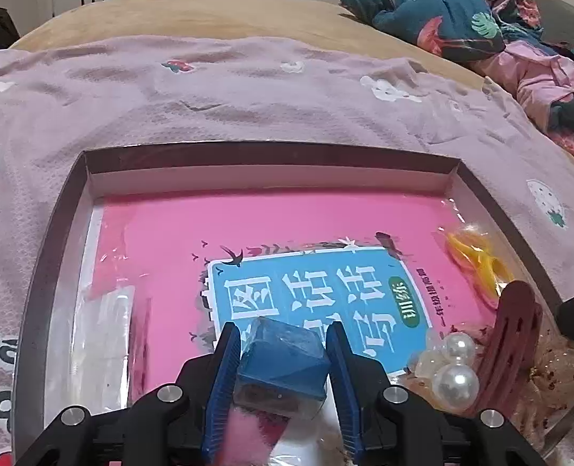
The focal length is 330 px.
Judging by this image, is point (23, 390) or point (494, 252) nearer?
point (23, 390)

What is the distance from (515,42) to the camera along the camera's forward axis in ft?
2.341

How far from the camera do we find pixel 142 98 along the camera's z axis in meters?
0.275

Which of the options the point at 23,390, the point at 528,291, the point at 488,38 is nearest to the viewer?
the point at 23,390

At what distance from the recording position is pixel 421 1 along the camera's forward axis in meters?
0.832

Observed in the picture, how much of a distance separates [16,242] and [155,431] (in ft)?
0.542

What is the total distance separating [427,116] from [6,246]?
1.488 feet

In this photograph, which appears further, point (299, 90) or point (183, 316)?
point (299, 90)

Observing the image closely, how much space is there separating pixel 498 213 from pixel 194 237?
0.231m

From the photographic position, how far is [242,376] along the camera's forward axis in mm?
98

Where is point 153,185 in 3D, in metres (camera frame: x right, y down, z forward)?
(-0.088, -0.032, 0.202)

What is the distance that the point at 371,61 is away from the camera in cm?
45.6

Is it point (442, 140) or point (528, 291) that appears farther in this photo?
point (442, 140)

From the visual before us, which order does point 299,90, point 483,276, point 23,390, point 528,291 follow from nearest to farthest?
1. point 23,390
2. point 528,291
3. point 483,276
4. point 299,90

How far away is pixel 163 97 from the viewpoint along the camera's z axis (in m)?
0.276

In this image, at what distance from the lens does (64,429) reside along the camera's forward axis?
0.173 ft

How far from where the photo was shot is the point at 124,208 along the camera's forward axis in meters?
0.196

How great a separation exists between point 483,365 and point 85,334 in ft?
0.696

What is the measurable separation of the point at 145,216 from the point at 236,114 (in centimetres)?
13.0

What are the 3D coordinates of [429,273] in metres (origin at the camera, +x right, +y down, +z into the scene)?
(0.097, 0.026, 0.205)

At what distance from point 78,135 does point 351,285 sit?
9.59 inches

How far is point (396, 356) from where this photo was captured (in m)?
0.159

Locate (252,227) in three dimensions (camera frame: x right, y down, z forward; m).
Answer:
(-0.021, -0.004, 0.205)
